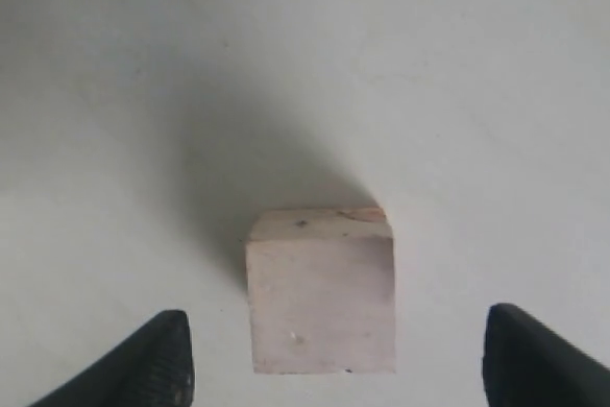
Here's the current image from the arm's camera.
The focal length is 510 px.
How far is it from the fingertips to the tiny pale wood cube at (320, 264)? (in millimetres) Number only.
25
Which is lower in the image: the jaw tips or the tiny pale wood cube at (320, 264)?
the jaw tips
